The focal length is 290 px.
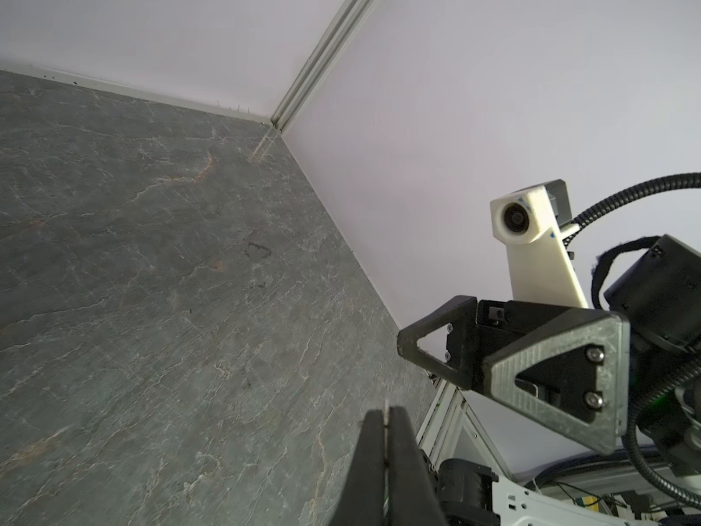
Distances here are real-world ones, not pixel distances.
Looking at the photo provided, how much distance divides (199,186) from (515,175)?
0.561 m

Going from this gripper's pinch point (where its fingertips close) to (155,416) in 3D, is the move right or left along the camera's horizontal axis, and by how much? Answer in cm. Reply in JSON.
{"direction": "left", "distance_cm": 20.5}

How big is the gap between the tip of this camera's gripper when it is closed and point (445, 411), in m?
0.623

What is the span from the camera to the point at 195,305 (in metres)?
0.406

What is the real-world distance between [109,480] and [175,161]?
0.400 m

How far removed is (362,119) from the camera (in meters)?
0.671

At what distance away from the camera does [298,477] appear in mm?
379

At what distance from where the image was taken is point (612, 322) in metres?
0.134

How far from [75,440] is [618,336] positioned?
41.4 centimetres

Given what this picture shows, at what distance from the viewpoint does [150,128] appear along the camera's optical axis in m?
0.501

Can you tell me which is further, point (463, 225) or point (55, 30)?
point (463, 225)

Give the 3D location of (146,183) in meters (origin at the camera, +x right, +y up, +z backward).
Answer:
(-0.285, 0.105, -0.447)

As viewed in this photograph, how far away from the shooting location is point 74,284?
0.338 m

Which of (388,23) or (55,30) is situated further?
(388,23)

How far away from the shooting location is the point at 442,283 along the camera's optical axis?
65.3 centimetres

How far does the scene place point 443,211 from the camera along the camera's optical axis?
61.8 centimetres

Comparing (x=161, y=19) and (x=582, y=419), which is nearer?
(x=582, y=419)

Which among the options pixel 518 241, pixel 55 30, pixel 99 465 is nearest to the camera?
pixel 518 241

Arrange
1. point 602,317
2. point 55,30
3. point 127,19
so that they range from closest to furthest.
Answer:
point 602,317, point 55,30, point 127,19

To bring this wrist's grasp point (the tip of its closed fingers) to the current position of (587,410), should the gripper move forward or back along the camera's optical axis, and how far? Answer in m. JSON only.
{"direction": "forward", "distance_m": 0.043}

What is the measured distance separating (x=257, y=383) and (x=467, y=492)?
295 millimetres

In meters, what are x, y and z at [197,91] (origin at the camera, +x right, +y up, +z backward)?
(-0.293, 0.312, -0.603)

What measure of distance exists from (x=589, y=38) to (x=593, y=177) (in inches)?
8.18

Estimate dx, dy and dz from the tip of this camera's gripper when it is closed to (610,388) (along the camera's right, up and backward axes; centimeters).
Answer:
(11.9, -0.8, -3.9)

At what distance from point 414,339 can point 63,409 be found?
0.317 metres

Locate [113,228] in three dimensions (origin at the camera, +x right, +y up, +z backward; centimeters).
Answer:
(-28.5, 4.0, -39.1)

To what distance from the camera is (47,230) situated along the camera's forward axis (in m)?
0.349
